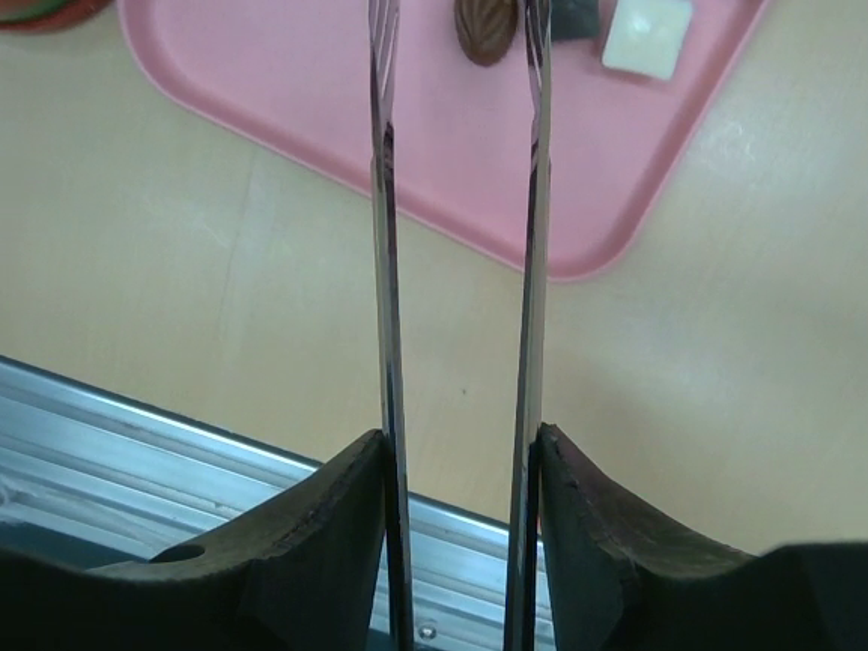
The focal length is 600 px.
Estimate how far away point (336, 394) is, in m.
0.28
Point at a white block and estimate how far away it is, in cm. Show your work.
Position in the image: (647, 36)
Edge pixels: (613, 24), (682, 44)
Span in the image = sqrt((682 - 613)^2 + (44 - 24)^2) = 72 px
Physical span ≈ 2.6 cm
Distance = focal length * physical span / span in the image = 600 * 2.6 / 72 = 21.7 cm
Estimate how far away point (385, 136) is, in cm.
24.3
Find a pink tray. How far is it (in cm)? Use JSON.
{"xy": [273, 68], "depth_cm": 23.5}
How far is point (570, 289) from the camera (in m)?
0.26
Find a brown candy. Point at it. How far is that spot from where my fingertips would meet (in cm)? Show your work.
Where the fingertips would meet: at (463, 442), depth ≈ 14.9 cm
Brown candy: at (486, 23), depth ≈ 21.5 cm
Forward = object depth - fingertip depth = 21.5 - 14.9 = 6.6 cm
Right of the fingertips ≈ 0.6 cm
Down from the fingertips ≈ -14.4 cm
Distance = sqrt(forward^2 + right^2 + down^2) = sqrt(6.6^2 + 0.6^2 + (-14.4)^2) = 15.9 cm
